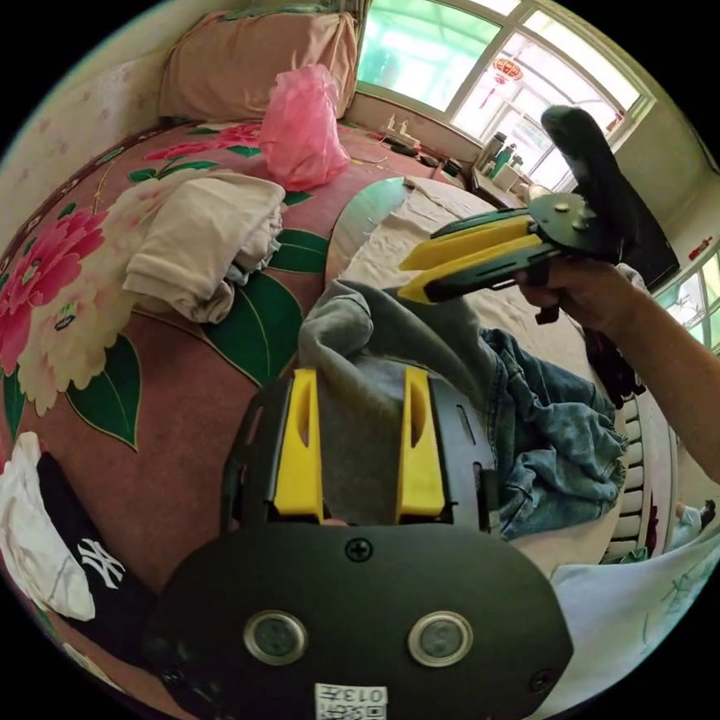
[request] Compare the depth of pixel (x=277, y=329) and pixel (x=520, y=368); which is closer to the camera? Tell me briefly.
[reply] Pixel (x=520, y=368), by the look of it.
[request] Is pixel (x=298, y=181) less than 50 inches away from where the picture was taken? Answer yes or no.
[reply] yes
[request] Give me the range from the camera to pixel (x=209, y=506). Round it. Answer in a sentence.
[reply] It's roughly 10 inches from the lens.
